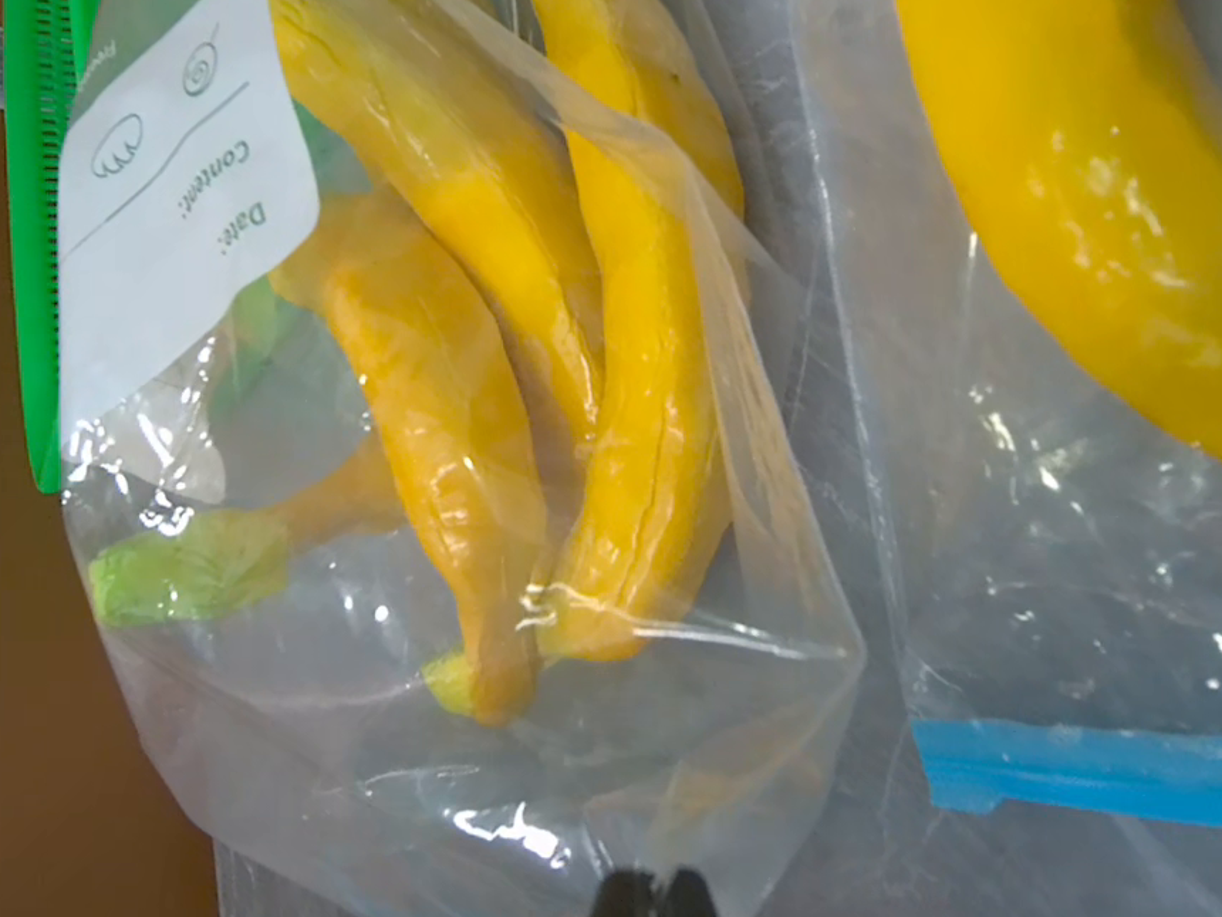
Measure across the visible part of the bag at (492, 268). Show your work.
Actual size ≈ 13.2 cm
Edges: (63, 338), (742, 228)
Size in the image = sqrt((742 - 63)^2 + (338 - 228)^2) = 688 px
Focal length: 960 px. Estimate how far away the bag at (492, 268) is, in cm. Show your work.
Distance from the camera = focal length * actual size / size in the image = 960 * 13.2 / 688 = 18.4 cm
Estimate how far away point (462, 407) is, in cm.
17.6
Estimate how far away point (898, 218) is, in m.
0.181
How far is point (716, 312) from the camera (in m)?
0.179
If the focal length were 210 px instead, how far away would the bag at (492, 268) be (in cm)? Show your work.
Distance from the camera = focal length * actual size / size in the image = 210 * 13.2 / 688 = 4.0 cm
